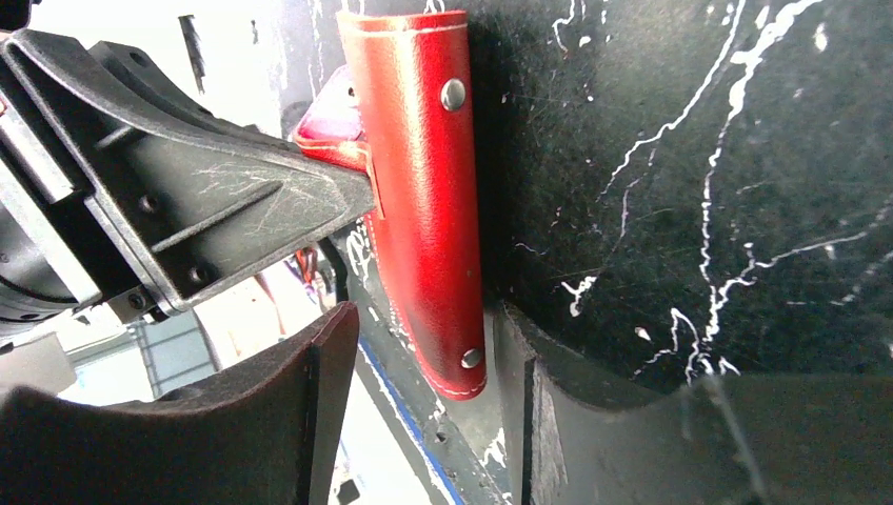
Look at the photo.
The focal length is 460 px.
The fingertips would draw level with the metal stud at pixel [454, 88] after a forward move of 0.011 m.
